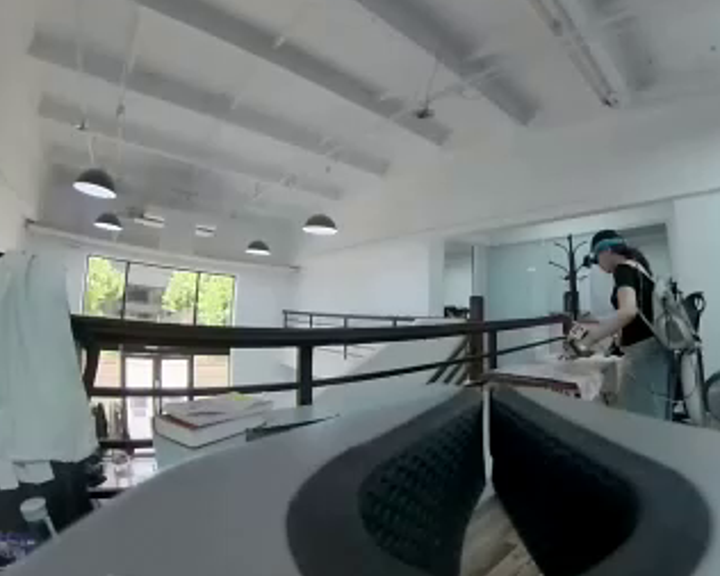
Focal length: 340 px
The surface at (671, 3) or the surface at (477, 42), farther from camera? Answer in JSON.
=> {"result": "surface at (477, 42)"}
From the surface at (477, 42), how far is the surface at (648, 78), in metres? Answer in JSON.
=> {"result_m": 2.16}
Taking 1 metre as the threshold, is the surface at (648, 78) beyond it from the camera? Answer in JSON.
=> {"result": true}
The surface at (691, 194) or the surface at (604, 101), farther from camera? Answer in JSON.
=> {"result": "surface at (604, 101)"}
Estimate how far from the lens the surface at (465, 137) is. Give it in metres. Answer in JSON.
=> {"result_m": 5.04}
